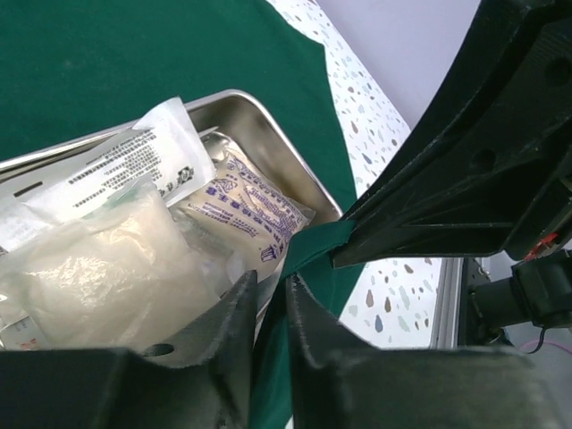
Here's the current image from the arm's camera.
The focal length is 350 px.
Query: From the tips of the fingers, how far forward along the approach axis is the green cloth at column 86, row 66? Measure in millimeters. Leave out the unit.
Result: 166
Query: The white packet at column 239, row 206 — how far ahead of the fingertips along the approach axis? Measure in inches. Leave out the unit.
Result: 3.5
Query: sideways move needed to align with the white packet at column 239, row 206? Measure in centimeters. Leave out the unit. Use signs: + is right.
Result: -2.8
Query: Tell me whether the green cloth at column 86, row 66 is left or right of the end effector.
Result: left
